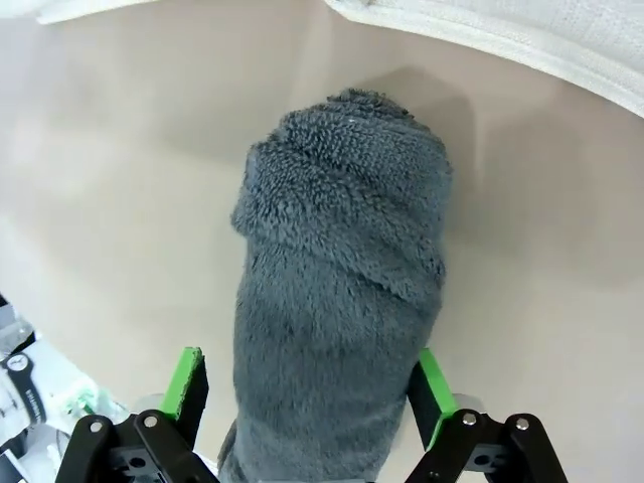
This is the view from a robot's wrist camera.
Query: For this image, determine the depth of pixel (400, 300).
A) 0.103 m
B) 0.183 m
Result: A) 0.103 m
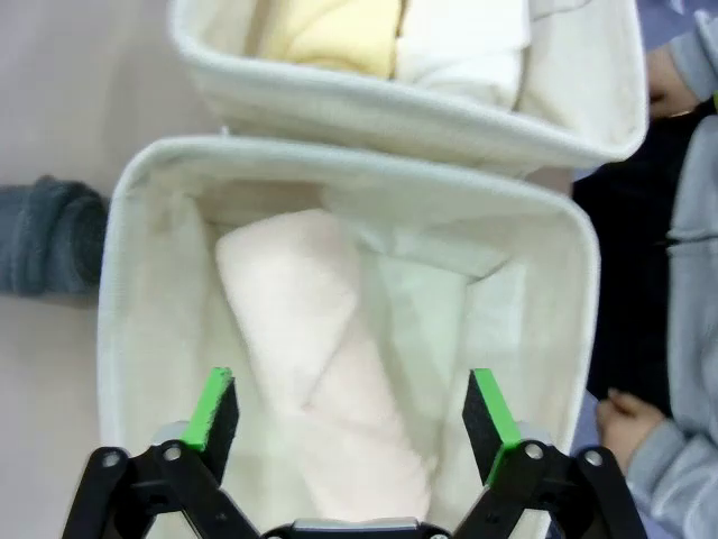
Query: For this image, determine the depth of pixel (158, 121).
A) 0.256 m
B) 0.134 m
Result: A) 0.256 m
